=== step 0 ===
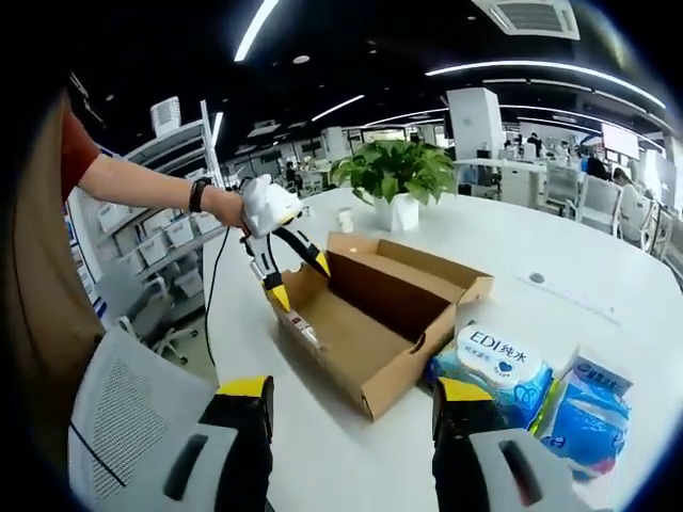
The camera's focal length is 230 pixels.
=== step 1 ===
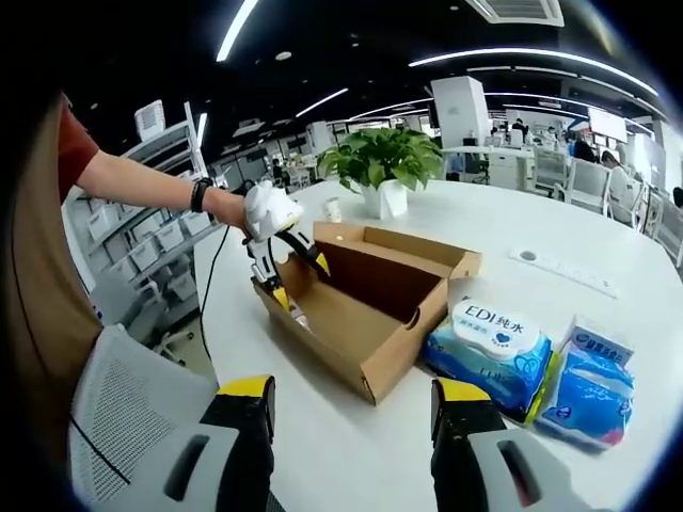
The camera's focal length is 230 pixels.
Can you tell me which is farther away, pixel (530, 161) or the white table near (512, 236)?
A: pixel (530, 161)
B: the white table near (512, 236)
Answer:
A
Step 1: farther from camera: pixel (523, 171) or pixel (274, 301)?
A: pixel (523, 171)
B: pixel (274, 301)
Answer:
A
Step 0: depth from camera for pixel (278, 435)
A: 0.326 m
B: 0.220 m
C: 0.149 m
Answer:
B
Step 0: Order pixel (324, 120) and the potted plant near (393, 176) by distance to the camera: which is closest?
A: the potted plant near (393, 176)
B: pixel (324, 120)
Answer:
A
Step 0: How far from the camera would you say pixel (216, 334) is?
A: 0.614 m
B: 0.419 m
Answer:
B
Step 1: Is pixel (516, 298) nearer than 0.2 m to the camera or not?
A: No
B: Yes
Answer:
A
